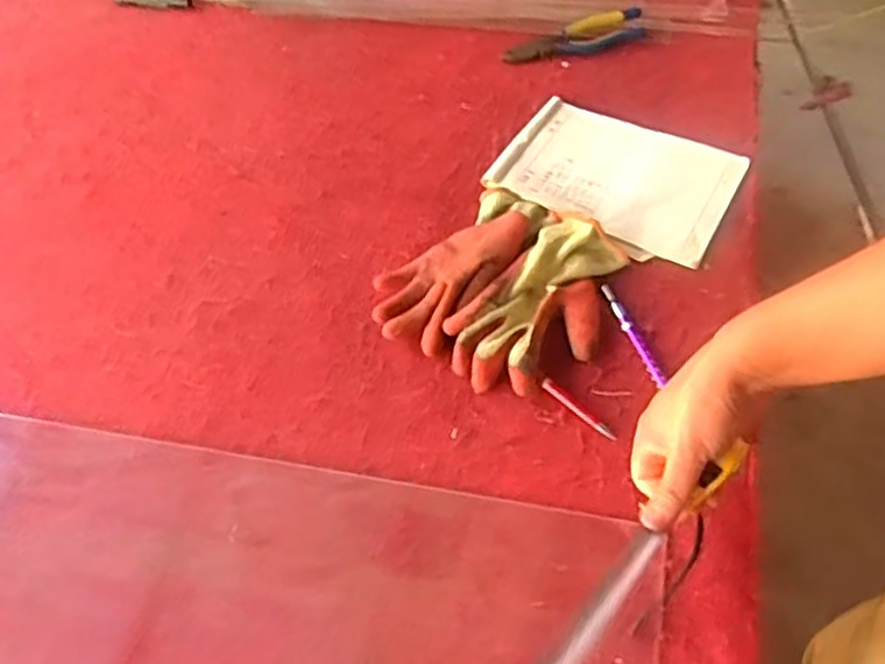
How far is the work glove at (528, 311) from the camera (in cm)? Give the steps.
Edges: (471, 384), (613, 243)
Physical span ≈ 20.6 cm
Span in pixels = √((613 − 471)² + (384 − 243)²) = 200 px
Focal length ≈ 750 px
Distance = focal length × physical span / span in pixels = 750 × 20.6 / 200 = 77.3 cm
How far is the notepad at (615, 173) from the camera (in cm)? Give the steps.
Edges: (522, 127), (720, 224)
Physical span ≈ 25.6 cm
Span in pixels = √((720 − 522)² + (224 − 127)²) = 220 px
Distance = focal length × physical span / span in pixels = 750 × 25.6 / 220 = 87.3 cm
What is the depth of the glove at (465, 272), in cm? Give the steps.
Edges: (511, 207), (404, 337)
Physical span ≈ 18.2 cm
Span in pixels = √((511 − 404)² + (337 − 207)²) = 168 px
Distance = focal length × physical span / span in pixels = 750 × 18.2 / 168 = 81.2 cm
